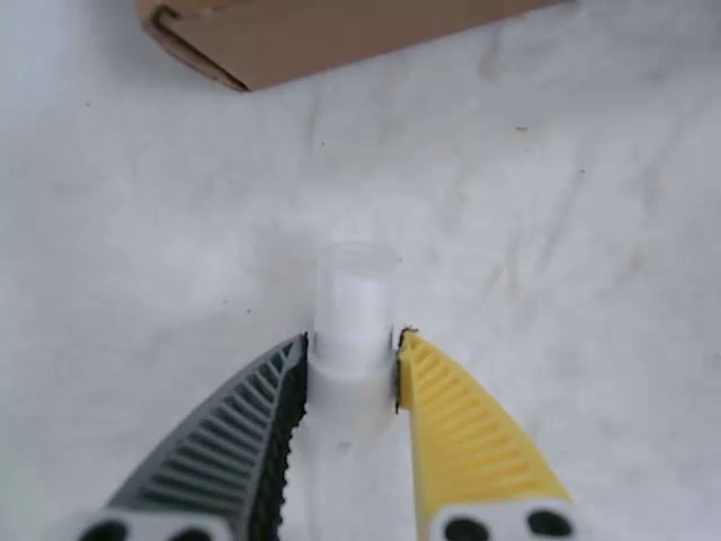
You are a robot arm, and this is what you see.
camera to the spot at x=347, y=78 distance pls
about 173 mm
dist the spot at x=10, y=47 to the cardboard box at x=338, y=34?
about 133 mm
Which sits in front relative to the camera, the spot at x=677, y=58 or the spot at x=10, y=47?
the spot at x=677, y=58
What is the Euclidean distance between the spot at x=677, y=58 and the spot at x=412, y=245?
about 102 mm
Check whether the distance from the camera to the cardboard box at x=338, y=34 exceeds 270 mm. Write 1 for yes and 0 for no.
0
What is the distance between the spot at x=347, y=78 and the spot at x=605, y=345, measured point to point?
about 122 mm
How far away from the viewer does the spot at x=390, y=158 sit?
about 169 mm
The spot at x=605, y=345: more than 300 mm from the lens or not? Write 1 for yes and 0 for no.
0
